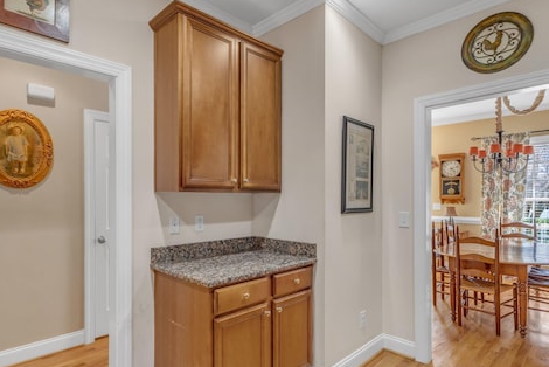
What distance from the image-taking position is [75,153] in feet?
9.85

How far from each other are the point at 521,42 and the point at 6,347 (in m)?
4.42

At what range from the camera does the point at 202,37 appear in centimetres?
222

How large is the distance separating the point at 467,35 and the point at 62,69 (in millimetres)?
2826

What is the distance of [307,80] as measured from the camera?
2.60 meters

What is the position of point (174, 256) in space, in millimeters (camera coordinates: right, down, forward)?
(-701, 510, 2286)

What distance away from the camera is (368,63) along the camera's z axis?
3.01m

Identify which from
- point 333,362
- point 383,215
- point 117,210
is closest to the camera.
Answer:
point 117,210

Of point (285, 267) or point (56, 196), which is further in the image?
point (56, 196)

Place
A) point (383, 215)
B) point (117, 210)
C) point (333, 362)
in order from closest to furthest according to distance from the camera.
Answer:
point (117, 210) → point (333, 362) → point (383, 215)

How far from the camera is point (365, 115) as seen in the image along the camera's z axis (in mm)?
2947

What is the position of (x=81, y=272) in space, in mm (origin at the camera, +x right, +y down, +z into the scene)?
(-1795, 828, 2964)

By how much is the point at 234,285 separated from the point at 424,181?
1.85 metres

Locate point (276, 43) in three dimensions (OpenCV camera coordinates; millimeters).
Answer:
(1, -1118, 2835)

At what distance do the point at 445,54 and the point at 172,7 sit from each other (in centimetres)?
210

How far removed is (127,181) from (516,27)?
282cm

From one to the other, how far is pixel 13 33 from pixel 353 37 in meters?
2.28

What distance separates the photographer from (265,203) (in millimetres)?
2836

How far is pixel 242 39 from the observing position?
2475mm

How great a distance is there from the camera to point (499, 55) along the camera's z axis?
8.57 ft

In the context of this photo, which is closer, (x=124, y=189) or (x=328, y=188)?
(x=124, y=189)

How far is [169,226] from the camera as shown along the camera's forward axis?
2.30 metres

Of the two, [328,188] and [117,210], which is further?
[328,188]
